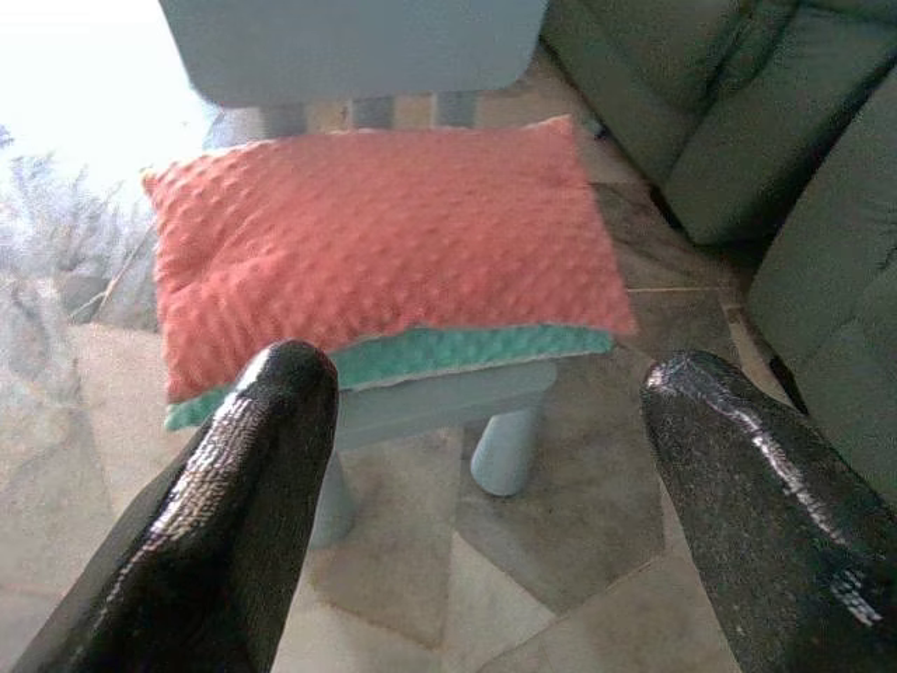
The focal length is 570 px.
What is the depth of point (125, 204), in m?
1.070
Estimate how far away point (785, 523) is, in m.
0.064
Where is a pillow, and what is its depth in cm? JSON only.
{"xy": [386, 251], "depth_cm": 45.8}
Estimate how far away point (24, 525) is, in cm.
73.8
